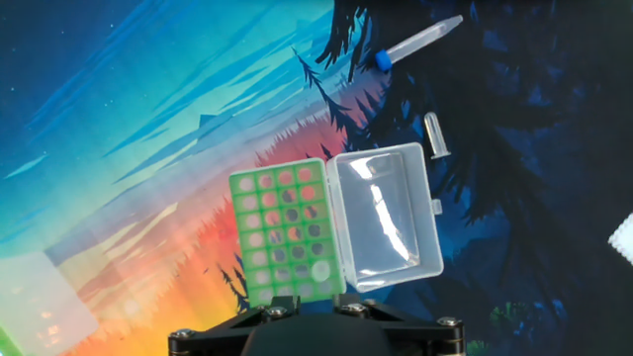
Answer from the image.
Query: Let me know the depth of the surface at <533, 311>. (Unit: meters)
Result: 0.515 m
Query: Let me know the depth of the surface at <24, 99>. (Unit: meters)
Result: 0.552 m
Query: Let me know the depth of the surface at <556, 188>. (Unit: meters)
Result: 0.509 m
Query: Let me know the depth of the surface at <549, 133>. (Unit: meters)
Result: 0.508 m
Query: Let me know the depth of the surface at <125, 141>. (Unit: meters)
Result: 0.544 m
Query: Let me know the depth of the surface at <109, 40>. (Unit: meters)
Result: 0.543 m
